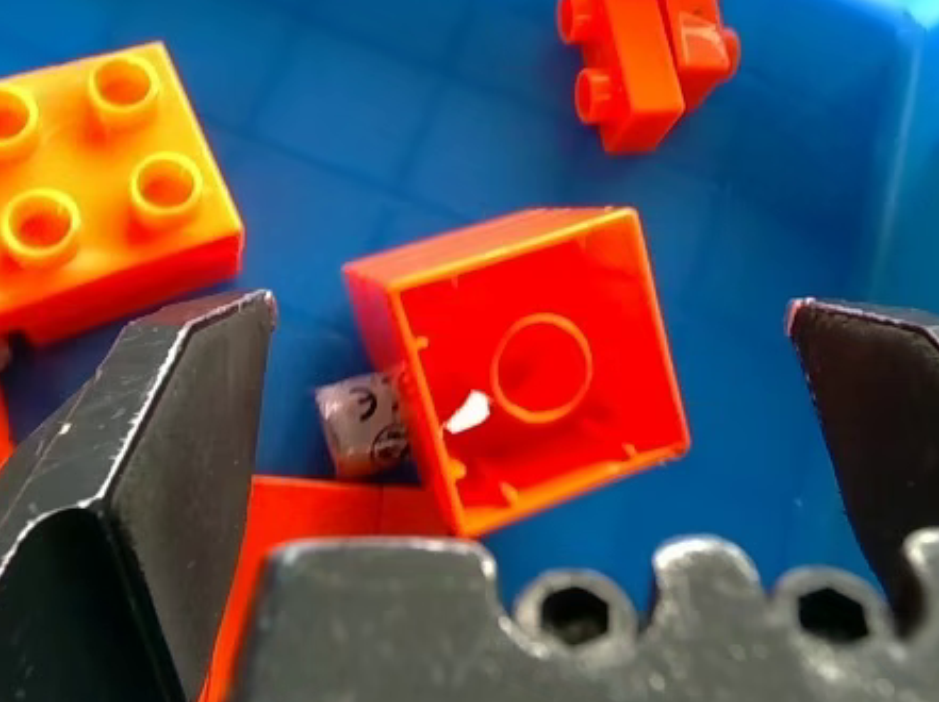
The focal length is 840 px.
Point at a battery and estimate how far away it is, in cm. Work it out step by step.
Location: (360, 424)
Endpoints: (351, 377), (377, 476)
Apparent span = sqrt((377 - 351)**2 + (476 - 377)**2) = 102 px
True span ~ 1.5 cm
Distance = focal length * true span / apparent span = 840 * 1.5 / 102 = 12.4 cm
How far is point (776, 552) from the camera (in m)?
0.139
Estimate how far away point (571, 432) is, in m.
0.118
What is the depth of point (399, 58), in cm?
15.4
